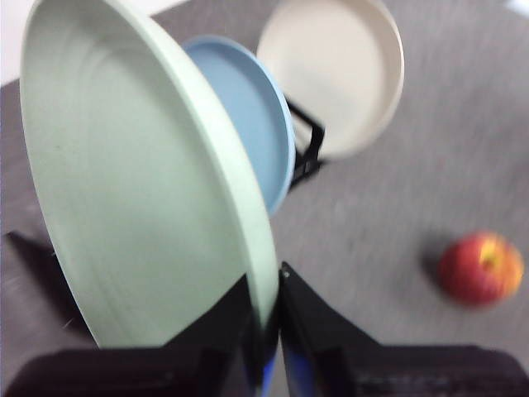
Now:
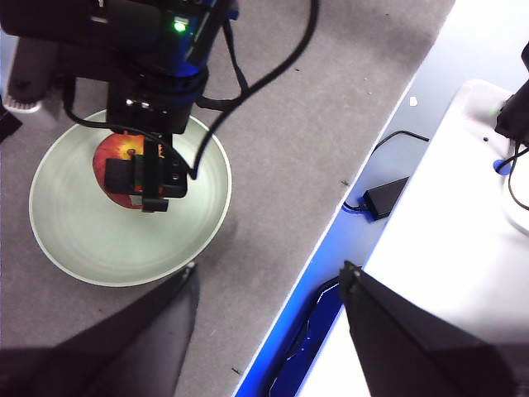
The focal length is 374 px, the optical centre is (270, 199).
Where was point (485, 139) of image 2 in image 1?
out of view
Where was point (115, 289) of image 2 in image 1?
out of view
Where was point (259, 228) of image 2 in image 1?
out of view
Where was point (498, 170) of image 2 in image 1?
out of view
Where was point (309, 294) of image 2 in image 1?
out of view
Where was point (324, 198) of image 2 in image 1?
out of view
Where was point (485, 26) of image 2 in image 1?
out of view
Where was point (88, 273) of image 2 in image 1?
out of view
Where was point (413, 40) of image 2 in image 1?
out of view
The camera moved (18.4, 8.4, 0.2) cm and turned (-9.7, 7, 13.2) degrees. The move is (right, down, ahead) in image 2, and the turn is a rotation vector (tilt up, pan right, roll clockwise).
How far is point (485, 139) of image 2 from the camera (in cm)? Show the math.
In image 1: out of view, so can't triangulate
Depth by eye ~ 42.7 cm
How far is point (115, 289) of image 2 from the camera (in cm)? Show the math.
In image 1: out of view, so can't triangulate
Depth by eye ~ 36.8 cm
